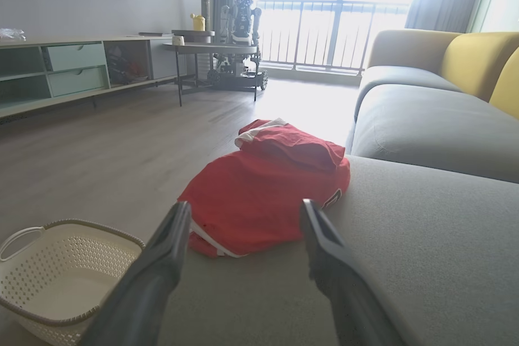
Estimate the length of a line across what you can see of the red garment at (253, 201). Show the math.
Real size ≈ 18.8 cm
Edges: (203, 253), (316, 137)
Size in pixels = sqrt((316 - 203)^2 + (253 - 137)^2) = 162 px
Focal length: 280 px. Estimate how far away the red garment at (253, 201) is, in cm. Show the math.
Depth = focal length * real size / size in pixels = 280 * 18.8 / 162 = 32.5 cm
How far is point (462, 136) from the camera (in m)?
0.697
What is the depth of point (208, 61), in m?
2.933
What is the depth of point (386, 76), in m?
1.669
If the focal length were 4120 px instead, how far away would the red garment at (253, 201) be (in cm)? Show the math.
Depth = focal length * real size / size in pixels = 4120 * 18.8 / 162 = 478.1 cm
